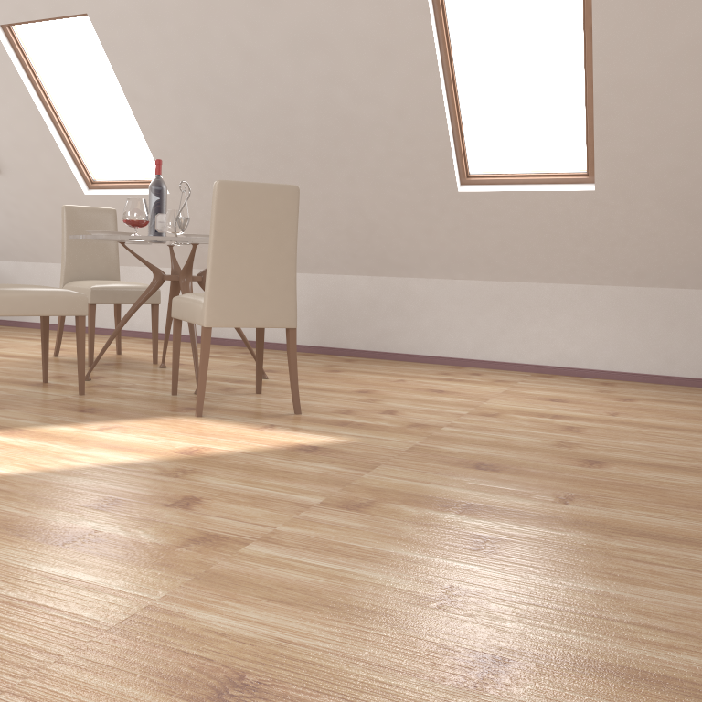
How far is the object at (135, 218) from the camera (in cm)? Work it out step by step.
Endpoints: (135, 197), (135, 235)
Real size ≈ 18.6 cm
Apparent size = 235 − 197 = 38 px
Focal length ≈ 810 px
Distance = focal length × real size ÷ apparent size = 810 × 18.6 ÷ 38 = 396.5 cm
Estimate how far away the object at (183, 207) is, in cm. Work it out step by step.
Endpoints: (186, 181), (179, 234)
Real size ≈ 29.6 cm
Apparent size = √((186 − 179)² + (234 − 181)²) = 53 px
Distance = focal length × real size ÷ apparent size = 810 × 29.6 ÷ 53 = 452.4 cm
